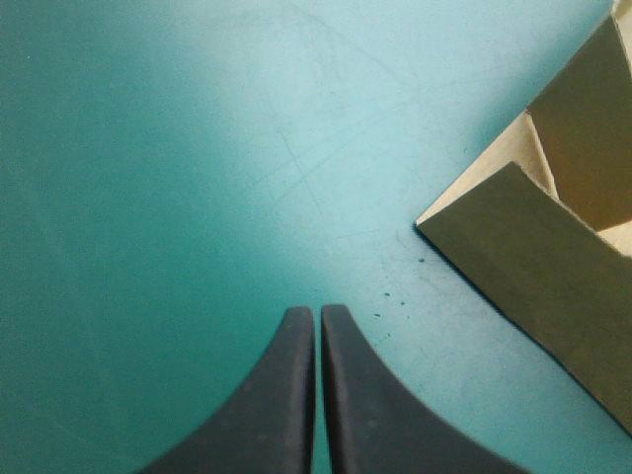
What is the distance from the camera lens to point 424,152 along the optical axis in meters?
0.307

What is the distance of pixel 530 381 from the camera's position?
0.939ft

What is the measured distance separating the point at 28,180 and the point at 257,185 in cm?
14.4

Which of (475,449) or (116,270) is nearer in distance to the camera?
(475,449)

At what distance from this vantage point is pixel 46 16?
0.326m

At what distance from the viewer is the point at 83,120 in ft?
1.032

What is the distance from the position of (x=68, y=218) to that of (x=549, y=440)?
0.314 metres

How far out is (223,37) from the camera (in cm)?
32.1

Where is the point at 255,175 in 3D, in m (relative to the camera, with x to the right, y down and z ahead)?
(-0.036, -0.024, 0.307)

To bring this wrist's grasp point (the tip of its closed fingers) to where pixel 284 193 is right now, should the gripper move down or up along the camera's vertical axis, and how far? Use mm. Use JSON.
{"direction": "up", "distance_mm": 44}

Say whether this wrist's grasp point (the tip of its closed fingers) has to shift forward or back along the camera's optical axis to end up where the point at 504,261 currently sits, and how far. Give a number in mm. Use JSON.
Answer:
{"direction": "forward", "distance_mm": 132}

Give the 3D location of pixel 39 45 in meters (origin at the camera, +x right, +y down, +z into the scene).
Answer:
(-0.178, -0.109, 0.323)

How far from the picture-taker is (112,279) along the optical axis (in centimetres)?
30.0

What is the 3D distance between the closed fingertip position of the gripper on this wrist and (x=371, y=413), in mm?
48

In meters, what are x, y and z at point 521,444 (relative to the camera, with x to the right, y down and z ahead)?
(0.119, 0.133, 0.281)

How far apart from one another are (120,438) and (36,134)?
19.4 cm

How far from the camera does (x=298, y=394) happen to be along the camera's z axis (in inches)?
3.10

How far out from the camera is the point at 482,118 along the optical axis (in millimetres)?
310

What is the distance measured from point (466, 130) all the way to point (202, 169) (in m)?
0.168

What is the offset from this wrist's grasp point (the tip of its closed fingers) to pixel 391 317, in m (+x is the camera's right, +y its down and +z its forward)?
(0.046, 0.031, 0.173)

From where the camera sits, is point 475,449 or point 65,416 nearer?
point 475,449

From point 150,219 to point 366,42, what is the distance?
17.9 centimetres

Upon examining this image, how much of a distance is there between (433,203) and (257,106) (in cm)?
12.7

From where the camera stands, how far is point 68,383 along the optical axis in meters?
0.291
